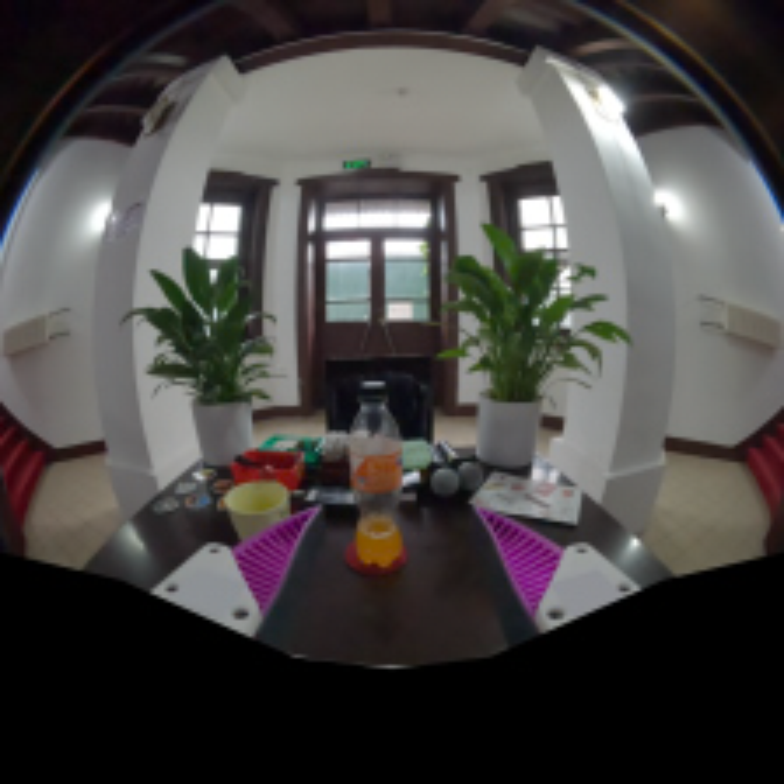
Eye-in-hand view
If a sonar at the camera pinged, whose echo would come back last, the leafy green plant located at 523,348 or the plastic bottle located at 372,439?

The leafy green plant

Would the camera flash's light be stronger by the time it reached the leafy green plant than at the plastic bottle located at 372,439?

No

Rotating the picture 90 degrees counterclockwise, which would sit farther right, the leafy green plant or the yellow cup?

The yellow cup

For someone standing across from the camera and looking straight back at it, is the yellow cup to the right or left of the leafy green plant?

Right

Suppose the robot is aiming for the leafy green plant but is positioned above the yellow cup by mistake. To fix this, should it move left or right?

Right

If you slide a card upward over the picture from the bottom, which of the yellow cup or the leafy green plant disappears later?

The leafy green plant

